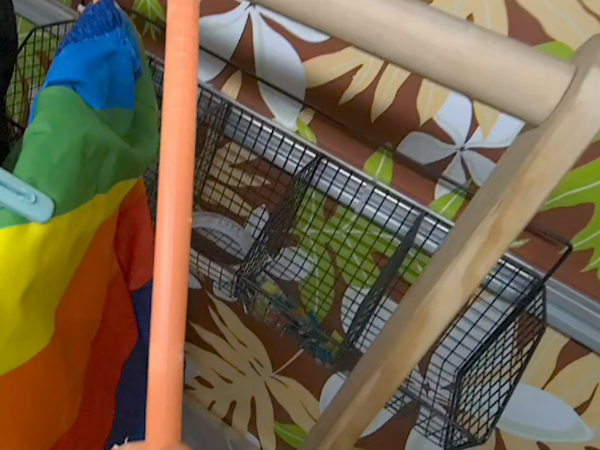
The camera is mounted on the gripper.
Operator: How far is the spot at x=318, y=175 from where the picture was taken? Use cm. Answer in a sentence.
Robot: The distance between the camera and the spot at x=318, y=175 comes out to 58.4cm.
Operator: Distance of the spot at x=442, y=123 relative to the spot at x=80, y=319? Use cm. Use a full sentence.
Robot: The spot at x=80, y=319 and the spot at x=442, y=123 sit about 39.6cm from each other.
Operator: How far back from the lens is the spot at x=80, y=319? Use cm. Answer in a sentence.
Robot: The distance between the camera and the spot at x=80, y=319 comes out to 28.9cm.
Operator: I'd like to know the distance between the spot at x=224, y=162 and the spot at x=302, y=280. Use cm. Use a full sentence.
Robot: A straight line from the spot at x=224, y=162 to the spot at x=302, y=280 would be 16.2cm long.
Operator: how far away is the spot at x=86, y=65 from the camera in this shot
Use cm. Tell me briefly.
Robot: The spot at x=86, y=65 lies at roughly 28.0cm from the camera.
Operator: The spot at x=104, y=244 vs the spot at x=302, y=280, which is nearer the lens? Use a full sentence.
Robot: Between the spot at x=302, y=280 and the spot at x=104, y=244, the nearer to the camera turns out to be the spot at x=104, y=244.
